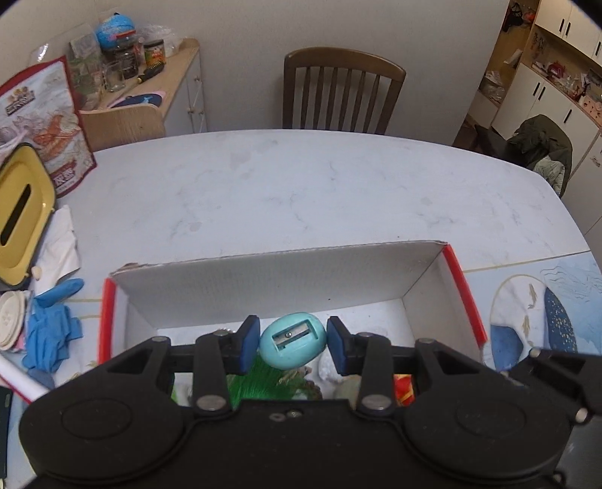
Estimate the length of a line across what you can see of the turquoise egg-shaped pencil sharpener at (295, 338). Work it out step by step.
True span: about 3.6 cm
Edge pixels: (263, 360), (321, 322)
Apparent span = sqrt((321 - 263)^2 + (360 - 322)^2) = 69 px
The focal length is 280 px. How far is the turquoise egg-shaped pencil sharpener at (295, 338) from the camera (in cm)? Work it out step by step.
Depth = focal length * true span / apparent span = 280 * 3.6 / 69 = 14.6 cm
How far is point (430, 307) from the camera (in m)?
0.241
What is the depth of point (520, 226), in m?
0.402
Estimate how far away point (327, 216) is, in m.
0.357
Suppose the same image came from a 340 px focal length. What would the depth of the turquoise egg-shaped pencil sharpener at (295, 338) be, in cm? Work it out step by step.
Depth = focal length * true span / apparent span = 340 * 3.6 / 69 = 17.7 cm
